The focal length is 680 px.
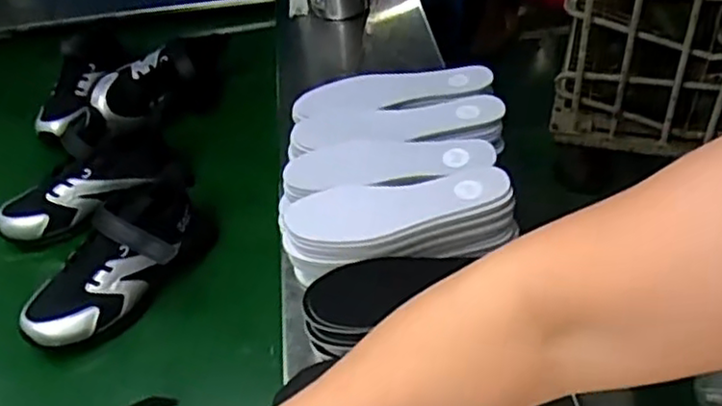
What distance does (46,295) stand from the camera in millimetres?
659

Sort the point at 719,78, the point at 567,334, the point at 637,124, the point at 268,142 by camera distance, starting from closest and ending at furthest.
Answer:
the point at 567,334, the point at 268,142, the point at 719,78, the point at 637,124

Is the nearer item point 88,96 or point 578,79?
point 88,96

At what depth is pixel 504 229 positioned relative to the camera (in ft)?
2.11

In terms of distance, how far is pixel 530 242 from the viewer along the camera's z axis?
315 mm

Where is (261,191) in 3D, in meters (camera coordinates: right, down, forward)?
(-0.130, -0.014, 0.889)

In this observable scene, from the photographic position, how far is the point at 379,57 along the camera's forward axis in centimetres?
117.8

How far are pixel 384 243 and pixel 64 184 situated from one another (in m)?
0.39

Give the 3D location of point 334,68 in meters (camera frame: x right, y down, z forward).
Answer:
(-0.047, -0.237, 1.207)

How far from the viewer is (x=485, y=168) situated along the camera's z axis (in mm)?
665

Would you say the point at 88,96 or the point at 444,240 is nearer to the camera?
the point at 444,240

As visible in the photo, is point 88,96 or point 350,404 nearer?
point 350,404

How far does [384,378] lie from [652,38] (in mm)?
1501

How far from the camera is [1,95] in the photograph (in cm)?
108.6

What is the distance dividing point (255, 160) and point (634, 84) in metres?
1.13

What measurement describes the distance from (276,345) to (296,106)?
12.36 inches

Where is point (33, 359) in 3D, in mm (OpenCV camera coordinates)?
(-319, 152, 661)

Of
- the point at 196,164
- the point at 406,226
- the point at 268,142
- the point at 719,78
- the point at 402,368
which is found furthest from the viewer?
the point at 719,78

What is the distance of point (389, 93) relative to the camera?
2.731 feet

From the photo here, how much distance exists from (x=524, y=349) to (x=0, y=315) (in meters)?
0.60

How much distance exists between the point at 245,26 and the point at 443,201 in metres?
0.73

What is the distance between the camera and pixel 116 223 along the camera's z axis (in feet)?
2.15

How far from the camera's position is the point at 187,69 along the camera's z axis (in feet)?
3.07
